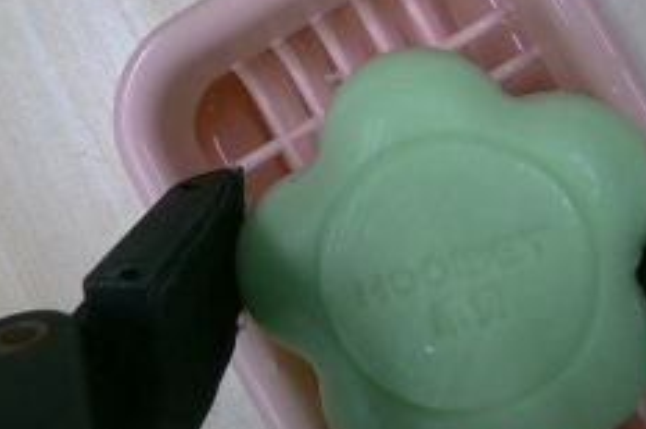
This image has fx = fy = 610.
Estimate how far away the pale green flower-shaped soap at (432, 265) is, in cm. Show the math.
Actual size: about 4.8 cm
Edges: (239, 262), (633, 269)
Apparent size = sqrt((633 - 239)^2 + (269 - 262)^2) = 394 px
Depth = focal length * actual size / apparent size = 610 * 4.8 / 394 = 7.4 cm
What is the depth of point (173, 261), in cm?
6.9
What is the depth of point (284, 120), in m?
0.12
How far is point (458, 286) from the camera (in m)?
0.07
